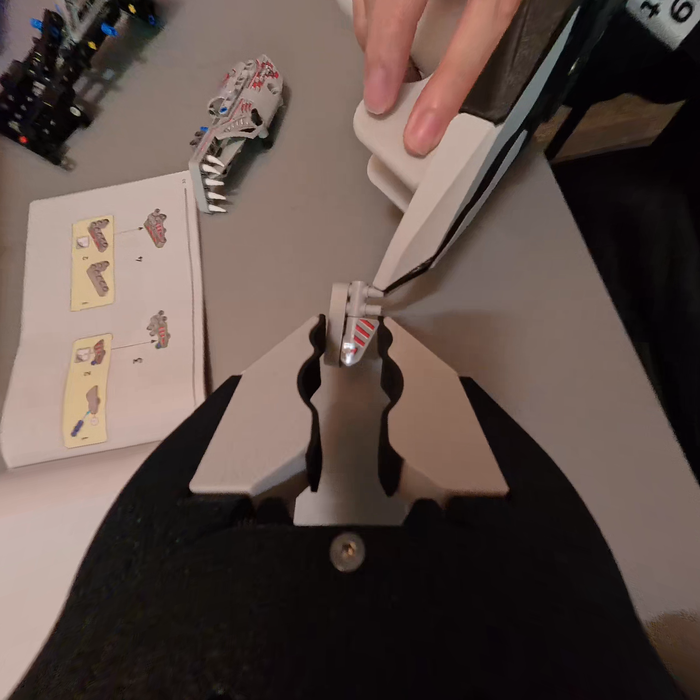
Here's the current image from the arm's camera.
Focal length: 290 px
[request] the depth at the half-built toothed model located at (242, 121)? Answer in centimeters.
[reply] 20.0cm
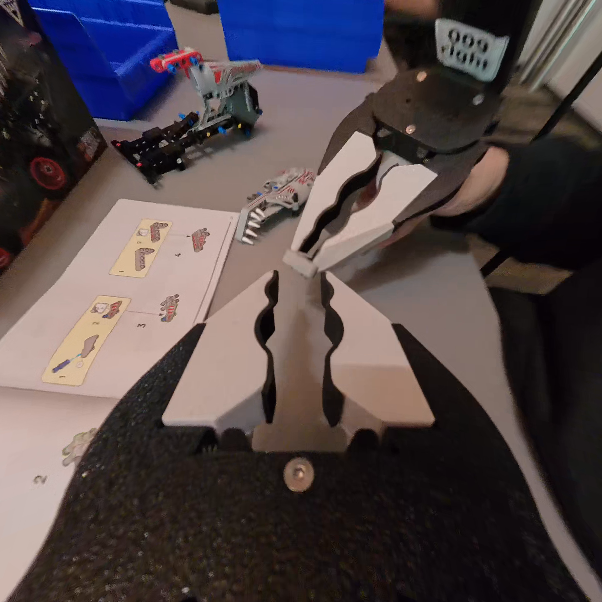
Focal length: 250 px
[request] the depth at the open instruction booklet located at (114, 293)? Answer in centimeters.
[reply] 20.6cm
